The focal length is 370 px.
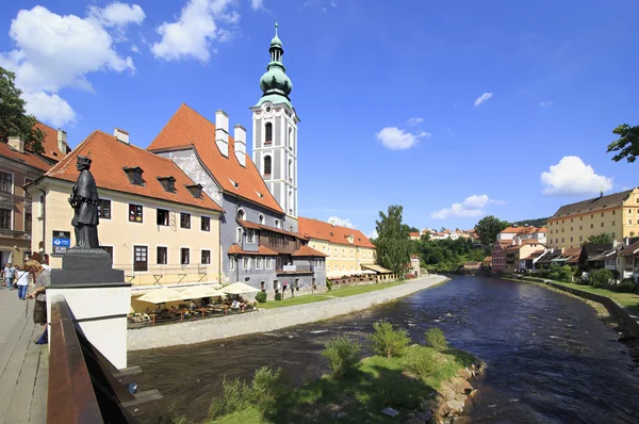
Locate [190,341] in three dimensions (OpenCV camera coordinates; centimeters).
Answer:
(-692, 692, 1992)

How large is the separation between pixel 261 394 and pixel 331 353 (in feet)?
12.7

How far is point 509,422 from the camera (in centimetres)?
1134

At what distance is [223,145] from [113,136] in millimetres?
12301

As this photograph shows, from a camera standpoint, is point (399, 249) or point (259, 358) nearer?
point (259, 358)

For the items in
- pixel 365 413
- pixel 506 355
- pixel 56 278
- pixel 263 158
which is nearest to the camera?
pixel 56 278

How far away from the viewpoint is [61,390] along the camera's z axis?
5.67ft

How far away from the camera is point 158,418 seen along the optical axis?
10.0 metres

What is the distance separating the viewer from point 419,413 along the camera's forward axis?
423 inches

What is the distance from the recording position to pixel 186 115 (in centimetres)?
3456

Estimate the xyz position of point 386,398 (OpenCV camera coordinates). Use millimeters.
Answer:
(2017, 5664, 11281)

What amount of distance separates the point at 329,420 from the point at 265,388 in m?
2.36

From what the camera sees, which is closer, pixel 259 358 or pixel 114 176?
pixel 259 358

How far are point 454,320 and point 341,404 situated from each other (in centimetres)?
2106

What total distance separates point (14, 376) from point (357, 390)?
968 centimetres

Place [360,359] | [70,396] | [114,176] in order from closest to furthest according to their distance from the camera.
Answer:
[70,396], [360,359], [114,176]

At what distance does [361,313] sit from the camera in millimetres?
33031

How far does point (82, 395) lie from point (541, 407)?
1501 centimetres

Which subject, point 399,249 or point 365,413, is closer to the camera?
point 365,413

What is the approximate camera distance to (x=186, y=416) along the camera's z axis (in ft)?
36.6

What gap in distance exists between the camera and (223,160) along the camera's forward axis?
3712cm

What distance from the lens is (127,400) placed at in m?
3.33

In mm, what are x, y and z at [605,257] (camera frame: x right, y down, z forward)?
(42437, 6717, 55250)
